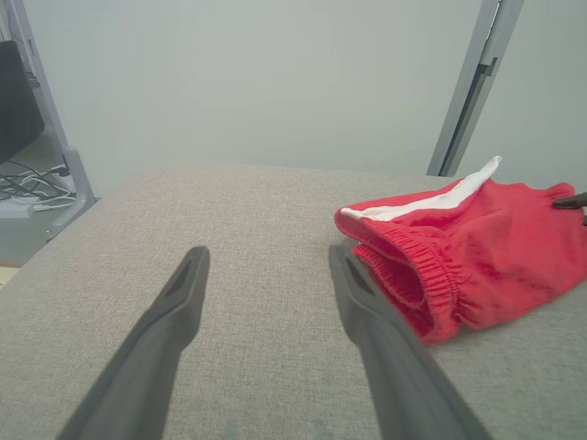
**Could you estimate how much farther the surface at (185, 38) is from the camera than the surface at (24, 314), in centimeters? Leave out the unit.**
35.2

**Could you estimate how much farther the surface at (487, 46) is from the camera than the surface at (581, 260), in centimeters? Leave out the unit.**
31.8

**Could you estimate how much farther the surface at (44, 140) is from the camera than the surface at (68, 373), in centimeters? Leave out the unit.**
124.7

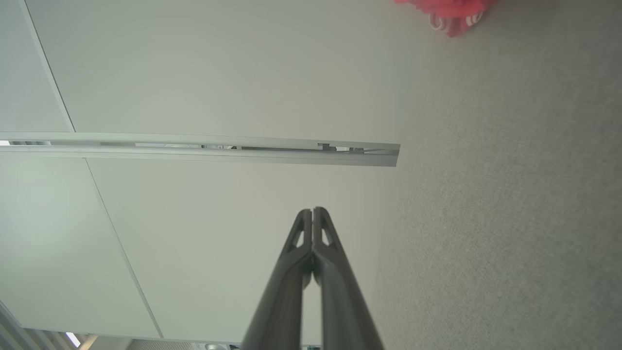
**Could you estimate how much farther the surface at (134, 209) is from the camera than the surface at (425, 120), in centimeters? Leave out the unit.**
43.2

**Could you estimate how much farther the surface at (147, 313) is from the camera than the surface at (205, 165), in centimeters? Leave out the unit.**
24.6

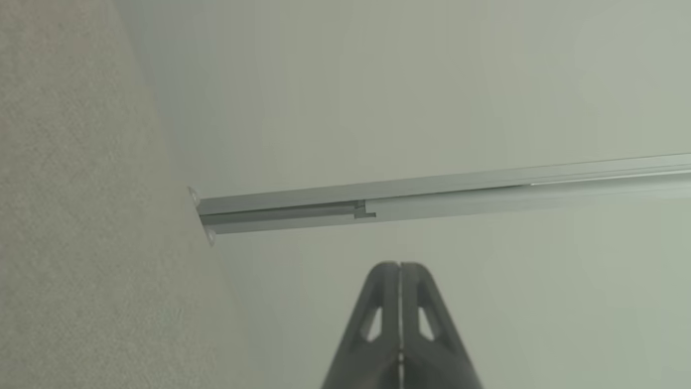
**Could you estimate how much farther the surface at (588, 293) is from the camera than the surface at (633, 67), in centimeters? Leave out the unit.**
16.5

